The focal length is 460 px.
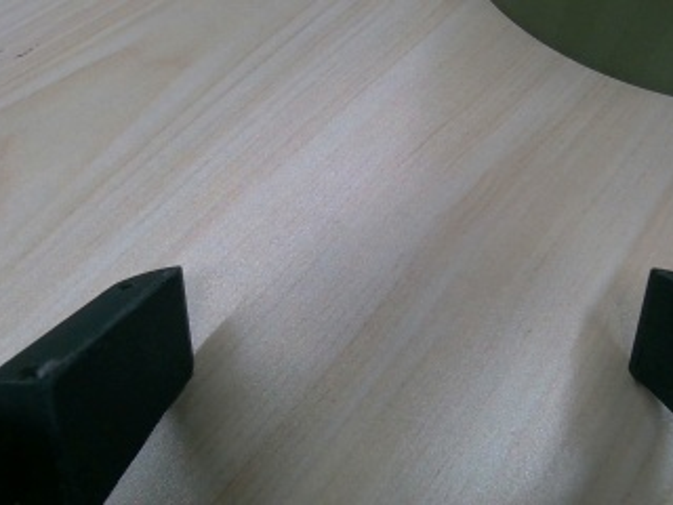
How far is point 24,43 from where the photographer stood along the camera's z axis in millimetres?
151

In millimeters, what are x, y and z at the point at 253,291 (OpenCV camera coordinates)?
(-19, 9, 108)

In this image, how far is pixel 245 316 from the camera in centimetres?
10.6

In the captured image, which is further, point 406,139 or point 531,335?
point 406,139

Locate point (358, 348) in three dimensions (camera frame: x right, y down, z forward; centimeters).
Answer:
(0.5, 2.1, 10.0)

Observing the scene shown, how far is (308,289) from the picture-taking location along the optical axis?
0.107m

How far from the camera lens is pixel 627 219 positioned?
110 mm

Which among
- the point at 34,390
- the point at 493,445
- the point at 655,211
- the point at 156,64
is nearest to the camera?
the point at 34,390

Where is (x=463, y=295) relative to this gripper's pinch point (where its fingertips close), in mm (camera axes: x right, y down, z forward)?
(11, 2, -8)

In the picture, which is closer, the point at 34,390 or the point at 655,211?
the point at 34,390

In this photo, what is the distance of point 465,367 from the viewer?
97mm

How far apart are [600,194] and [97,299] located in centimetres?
11.5

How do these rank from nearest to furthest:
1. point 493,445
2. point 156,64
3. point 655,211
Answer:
point 493,445, point 655,211, point 156,64

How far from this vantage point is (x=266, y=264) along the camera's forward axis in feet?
0.365

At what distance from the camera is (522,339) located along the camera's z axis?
0.323ft

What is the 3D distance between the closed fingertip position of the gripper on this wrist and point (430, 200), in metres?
0.022

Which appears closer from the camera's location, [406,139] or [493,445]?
[493,445]

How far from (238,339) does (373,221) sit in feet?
0.139

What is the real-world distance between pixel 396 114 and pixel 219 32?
2.57 inches

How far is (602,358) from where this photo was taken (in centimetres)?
9.5

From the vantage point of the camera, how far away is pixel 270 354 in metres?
0.101

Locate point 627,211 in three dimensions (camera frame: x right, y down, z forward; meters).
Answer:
(0.075, -0.011, 0.111)

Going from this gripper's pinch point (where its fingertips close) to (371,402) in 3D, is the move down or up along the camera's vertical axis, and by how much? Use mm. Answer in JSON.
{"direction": "down", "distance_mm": 24}

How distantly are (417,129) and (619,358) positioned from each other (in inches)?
3.01

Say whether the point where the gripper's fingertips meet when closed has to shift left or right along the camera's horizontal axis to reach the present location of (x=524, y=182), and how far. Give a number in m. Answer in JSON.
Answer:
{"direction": "right", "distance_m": 0.031}

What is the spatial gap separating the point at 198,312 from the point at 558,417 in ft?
0.267

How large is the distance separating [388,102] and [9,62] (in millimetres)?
117
